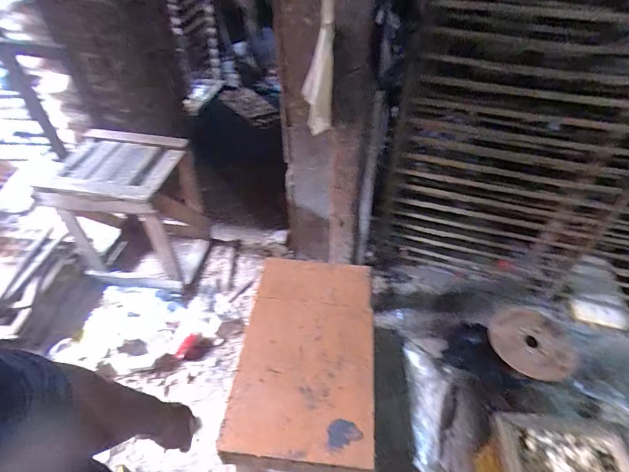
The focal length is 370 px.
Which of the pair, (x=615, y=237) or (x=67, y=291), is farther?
(x=67, y=291)

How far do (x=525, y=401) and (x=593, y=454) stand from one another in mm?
243

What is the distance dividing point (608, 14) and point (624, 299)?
1.10 meters

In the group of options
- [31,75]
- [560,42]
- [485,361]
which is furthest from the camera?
[31,75]

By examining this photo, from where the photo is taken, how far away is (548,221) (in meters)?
1.54

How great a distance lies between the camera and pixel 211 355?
1.50 metres

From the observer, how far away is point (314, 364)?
1.06 meters

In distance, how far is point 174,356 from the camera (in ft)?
4.85

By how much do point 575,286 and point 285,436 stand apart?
139.2 centimetres

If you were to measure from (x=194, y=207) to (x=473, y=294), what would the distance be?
1.36 meters

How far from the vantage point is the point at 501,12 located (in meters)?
1.12

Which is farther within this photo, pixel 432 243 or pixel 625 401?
pixel 432 243

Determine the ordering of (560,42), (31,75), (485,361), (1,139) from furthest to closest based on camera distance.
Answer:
(1,139)
(31,75)
(485,361)
(560,42)

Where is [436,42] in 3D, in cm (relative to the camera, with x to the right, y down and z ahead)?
(38.3, -60.9, 116.0)

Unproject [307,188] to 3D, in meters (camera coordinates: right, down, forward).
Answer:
(-0.027, -0.193, 1.492)

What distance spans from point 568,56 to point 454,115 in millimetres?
388

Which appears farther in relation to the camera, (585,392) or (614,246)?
(614,246)

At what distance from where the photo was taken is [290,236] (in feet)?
6.05

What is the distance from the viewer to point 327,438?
36.65 inches

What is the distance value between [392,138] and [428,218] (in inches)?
17.53

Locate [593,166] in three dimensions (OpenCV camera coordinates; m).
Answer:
(1.021, -0.253, 1.350)

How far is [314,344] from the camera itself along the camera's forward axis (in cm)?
110.8

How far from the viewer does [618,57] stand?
1.25 meters
